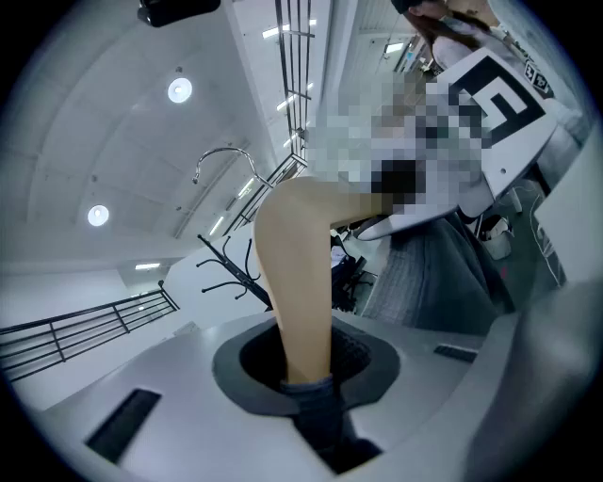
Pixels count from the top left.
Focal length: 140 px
black coat rack position in the image: (231,268)
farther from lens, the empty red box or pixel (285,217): not visible
